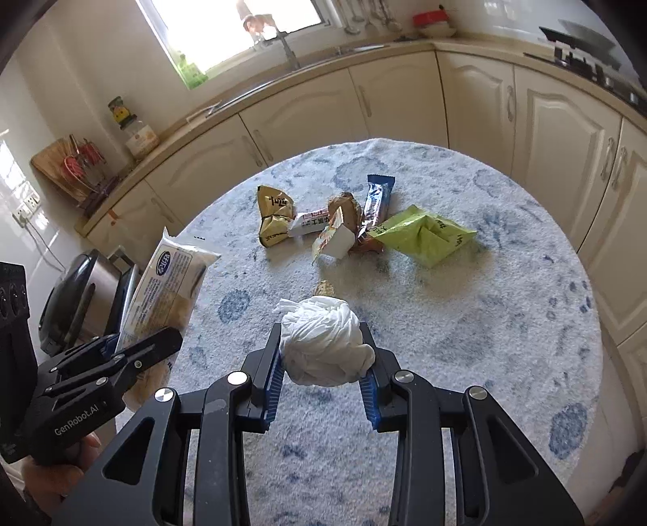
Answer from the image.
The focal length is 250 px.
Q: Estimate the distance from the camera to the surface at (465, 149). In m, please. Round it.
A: 0.91
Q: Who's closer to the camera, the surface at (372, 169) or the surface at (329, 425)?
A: surface at (329, 425)
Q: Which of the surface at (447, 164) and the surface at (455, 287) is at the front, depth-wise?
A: surface at (455, 287)
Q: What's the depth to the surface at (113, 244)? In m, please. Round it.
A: 0.79
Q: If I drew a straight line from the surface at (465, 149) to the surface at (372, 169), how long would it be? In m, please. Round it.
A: 0.96
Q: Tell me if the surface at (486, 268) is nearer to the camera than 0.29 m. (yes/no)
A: yes
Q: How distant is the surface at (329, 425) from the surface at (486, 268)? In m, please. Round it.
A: 0.16
